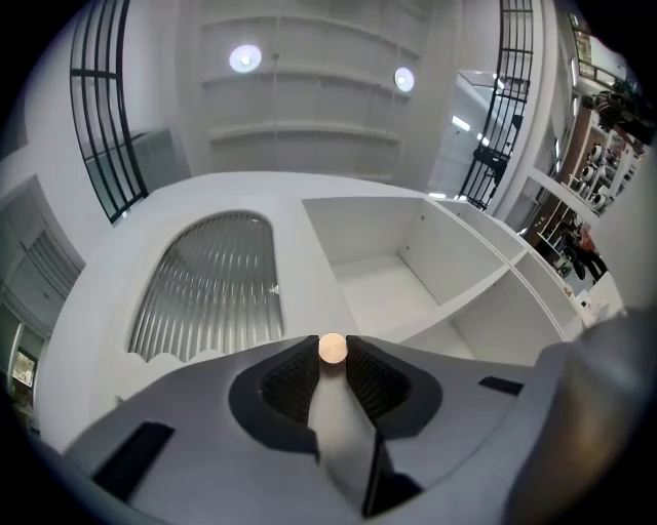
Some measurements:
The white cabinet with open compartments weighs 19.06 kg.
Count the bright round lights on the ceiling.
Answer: Two.
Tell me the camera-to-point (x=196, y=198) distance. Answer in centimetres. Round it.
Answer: 91
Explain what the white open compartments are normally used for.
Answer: They are normally used for storing or displaying things.
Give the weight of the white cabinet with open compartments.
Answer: 19.06 kg.
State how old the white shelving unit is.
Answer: Can't tell from the photo.
